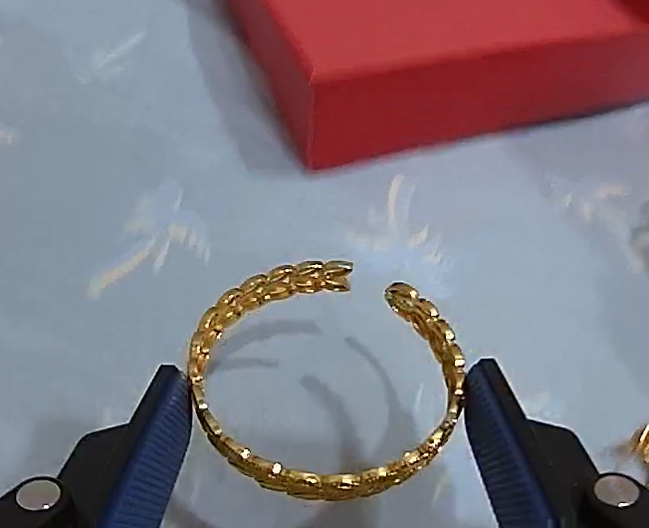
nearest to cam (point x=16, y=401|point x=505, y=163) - point x=16, y=401
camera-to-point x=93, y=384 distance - 7 in
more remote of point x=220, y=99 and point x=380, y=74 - point x=220, y=99
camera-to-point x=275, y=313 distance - 7 in
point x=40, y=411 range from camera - 6 in
